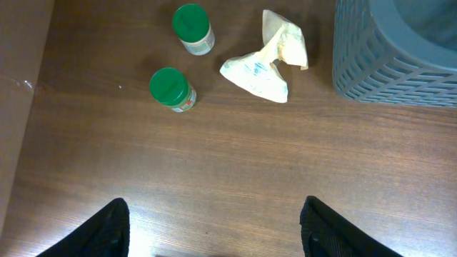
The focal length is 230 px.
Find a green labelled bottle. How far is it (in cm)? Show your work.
Pixel: (173, 93)
Edges: (155, 73), (190, 108)
Apparent size = √((190 − 155)² + (108 − 73)²) = 49 px
Physical size ≈ 9.6 cm
Depth = focal length × physical size / apparent size = 230 × 9.6 / 49 = 45.1 cm
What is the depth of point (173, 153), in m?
0.48
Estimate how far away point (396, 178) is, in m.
0.42
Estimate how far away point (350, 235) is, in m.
0.07
